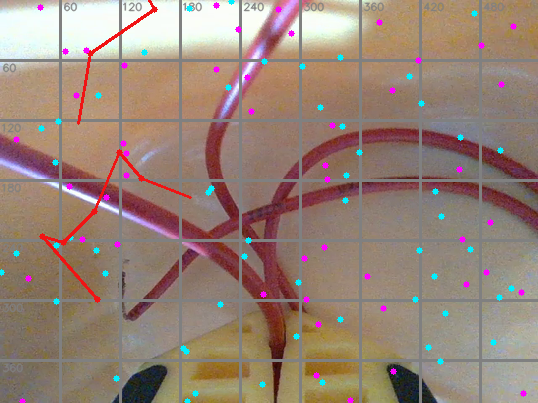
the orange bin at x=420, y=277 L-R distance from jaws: 0.04 metres to the right.
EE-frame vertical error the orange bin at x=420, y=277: 0.02 metres up.
